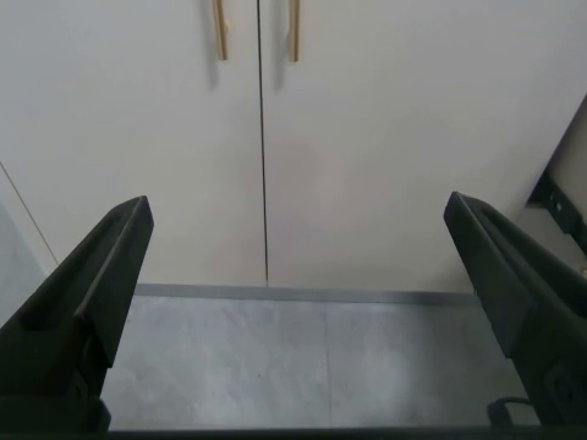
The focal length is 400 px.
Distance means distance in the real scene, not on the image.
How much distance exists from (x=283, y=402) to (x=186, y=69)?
1.756 ft

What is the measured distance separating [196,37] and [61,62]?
0.492 ft

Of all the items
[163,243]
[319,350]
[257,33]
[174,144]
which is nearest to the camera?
[257,33]

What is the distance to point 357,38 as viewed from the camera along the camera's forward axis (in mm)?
397

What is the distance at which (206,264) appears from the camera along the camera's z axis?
603mm

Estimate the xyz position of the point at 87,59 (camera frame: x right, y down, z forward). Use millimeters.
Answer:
(-216, -169, 408)

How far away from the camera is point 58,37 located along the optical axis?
39.4cm

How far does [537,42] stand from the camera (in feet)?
1.321

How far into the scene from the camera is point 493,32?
39.6 centimetres

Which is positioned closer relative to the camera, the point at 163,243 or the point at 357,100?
the point at 357,100

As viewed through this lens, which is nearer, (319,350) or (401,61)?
(401,61)

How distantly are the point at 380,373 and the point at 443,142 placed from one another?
1.410 feet

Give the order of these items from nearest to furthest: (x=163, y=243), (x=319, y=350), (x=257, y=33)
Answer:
1. (x=257, y=33)
2. (x=163, y=243)
3. (x=319, y=350)

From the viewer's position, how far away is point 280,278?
0.622 metres

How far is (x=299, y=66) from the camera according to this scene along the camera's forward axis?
0.414 m

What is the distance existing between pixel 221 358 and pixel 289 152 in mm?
421

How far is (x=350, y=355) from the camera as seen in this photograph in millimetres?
727

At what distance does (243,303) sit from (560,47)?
0.613 meters

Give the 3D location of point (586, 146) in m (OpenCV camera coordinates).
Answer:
(0.364, -0.092, 0.515)

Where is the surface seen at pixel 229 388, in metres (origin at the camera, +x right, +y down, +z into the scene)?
(-0.110, 0.288, 0.675)

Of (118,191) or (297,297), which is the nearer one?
(118,191)

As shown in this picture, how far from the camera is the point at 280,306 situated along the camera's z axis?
0.780m

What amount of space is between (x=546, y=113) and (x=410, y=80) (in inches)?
6.27
